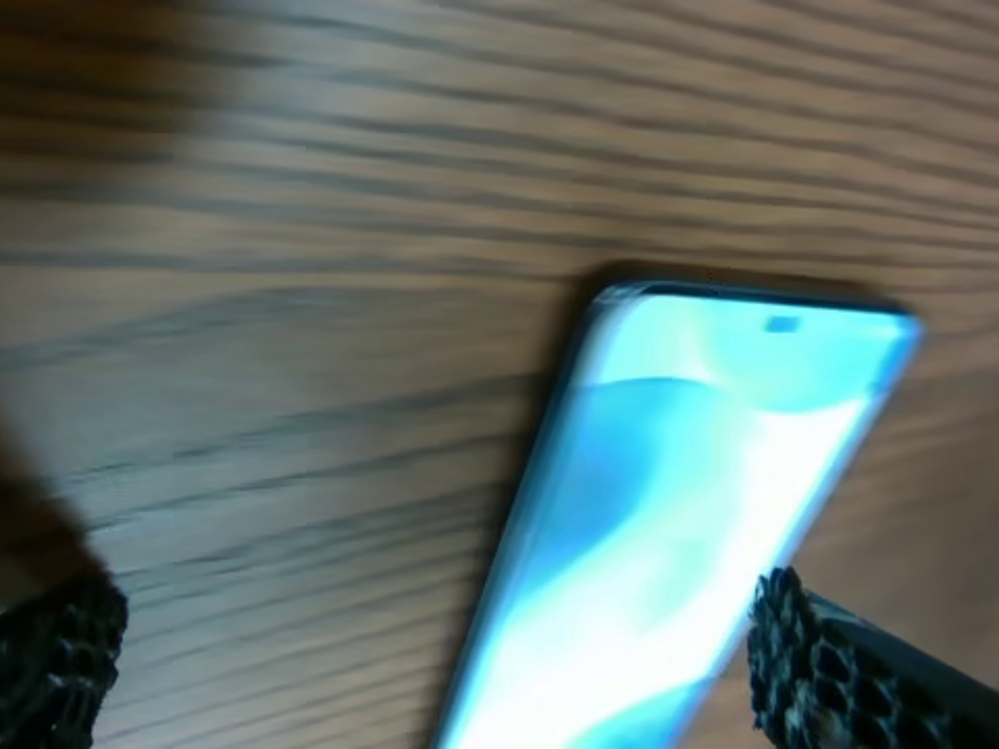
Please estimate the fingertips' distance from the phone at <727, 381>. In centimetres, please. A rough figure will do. 6 cm.
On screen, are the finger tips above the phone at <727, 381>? No.
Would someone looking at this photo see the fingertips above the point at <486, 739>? Yes.
